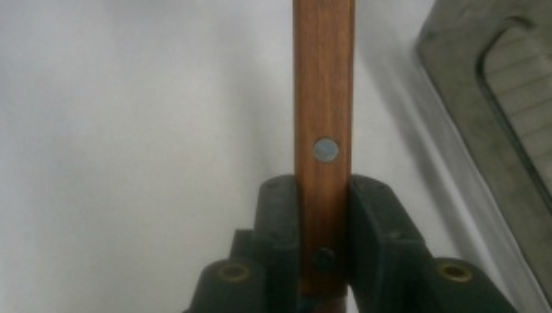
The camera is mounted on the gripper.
Operator: Please tell me the depth of the wooden-handled knife @ (322,98) as seen from the camera. [cm] Round it. Return JSON.
Robot: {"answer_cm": 8}
Operator: Give an estimate of the distance between the wooden-handled knife @ (322,98) and point (470,6). [cm] Round it. Return JSON.
Robot: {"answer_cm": 8}
Operator: Please give distance of point (80,56) from point (249,170). [cm] Round it. Return JSON.
Robot: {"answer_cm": 9}
Operator: What is the range offset of point (416,11) behind point (470,6) in cm? Round it. Return JSON.
Robot: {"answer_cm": 5}
Operator: depth of point (80,56)
[cm] Round it. Return JSON.
Robot: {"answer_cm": 19}
Operator: distance from camera to point (149,253) in cm? Round it. Return JSON.
Robot: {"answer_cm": 16}
